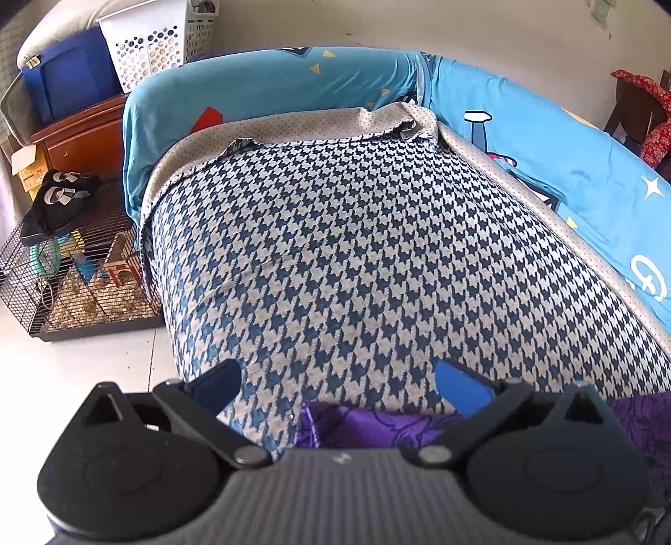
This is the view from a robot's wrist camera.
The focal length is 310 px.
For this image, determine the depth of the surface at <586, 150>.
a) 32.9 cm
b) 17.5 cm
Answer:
a) 32.9 cm
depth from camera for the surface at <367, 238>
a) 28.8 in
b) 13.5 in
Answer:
b) 13.5 in
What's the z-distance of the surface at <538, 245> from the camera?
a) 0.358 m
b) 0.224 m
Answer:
a) 0.358 m
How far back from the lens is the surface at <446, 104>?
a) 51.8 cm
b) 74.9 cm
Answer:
a) 51.8 cm
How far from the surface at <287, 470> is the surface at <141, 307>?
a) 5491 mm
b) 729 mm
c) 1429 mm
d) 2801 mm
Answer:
b) 729 mm
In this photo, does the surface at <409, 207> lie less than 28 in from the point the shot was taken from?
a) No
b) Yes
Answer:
b) Yes
